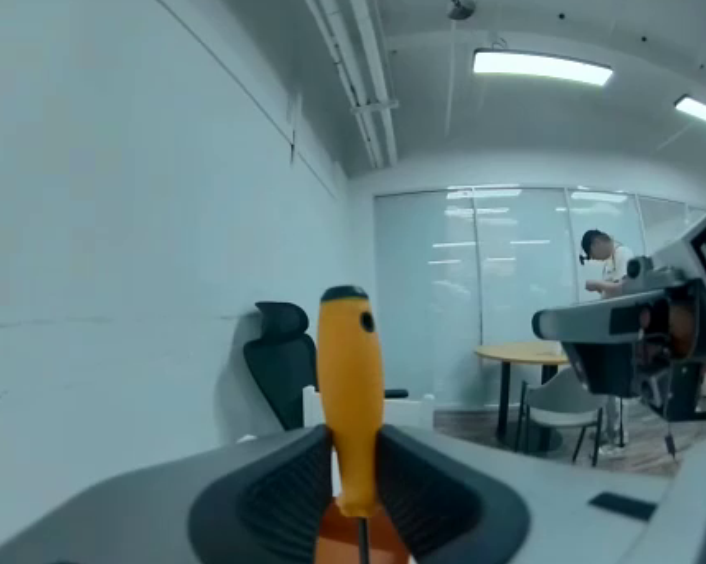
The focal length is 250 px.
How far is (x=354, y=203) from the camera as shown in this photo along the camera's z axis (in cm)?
286.5

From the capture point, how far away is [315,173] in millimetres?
1908

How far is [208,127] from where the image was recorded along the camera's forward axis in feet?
2.674

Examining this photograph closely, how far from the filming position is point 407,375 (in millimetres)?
2505

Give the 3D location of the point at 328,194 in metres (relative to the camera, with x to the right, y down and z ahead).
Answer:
(-0.223, -0.793, 2.201)

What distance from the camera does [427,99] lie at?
2672mm

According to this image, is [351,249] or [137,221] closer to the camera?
[137,221]

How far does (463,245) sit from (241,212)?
2273mm

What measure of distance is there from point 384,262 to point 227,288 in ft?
6.607

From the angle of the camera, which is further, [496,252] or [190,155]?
[496,252]

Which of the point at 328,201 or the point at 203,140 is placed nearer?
the point at 203,140

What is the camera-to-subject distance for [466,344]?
2407 mm

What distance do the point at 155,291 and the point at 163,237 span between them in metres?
0.167

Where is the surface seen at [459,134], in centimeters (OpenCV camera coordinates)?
(128.5, -182.9, 269.0)

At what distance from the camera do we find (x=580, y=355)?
149 millimetres

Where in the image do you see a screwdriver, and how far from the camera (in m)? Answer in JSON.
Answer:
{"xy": [349, 397], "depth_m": 0.097}

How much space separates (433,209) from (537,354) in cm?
183.8

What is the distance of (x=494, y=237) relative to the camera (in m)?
2.484
